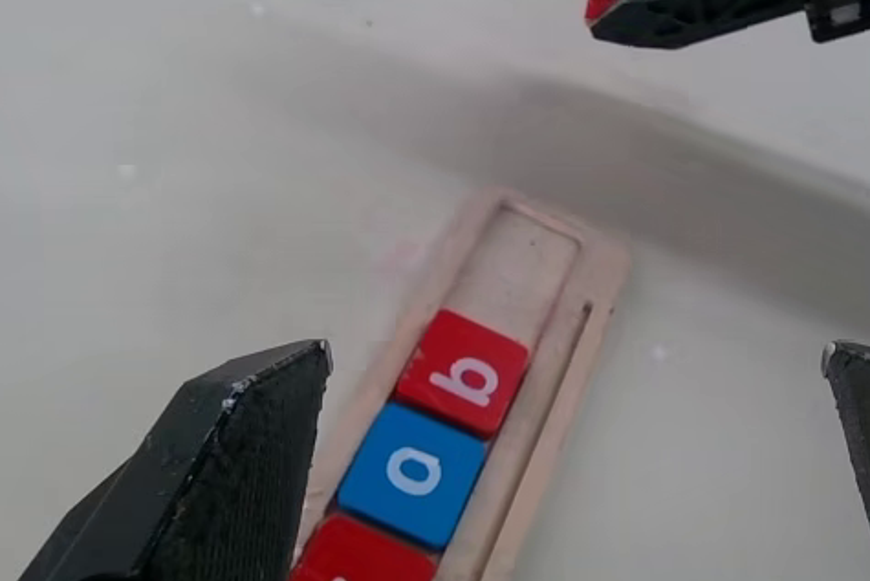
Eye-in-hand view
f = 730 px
[request] Wider than 2 in? I mean the blue block seen at column 413, row 475. Yes or no?
[reply] no
[request] Depth estimate for the blue block seen at column 413, row 475, please. Report lengths in inches. Just the number.
[reply] 8
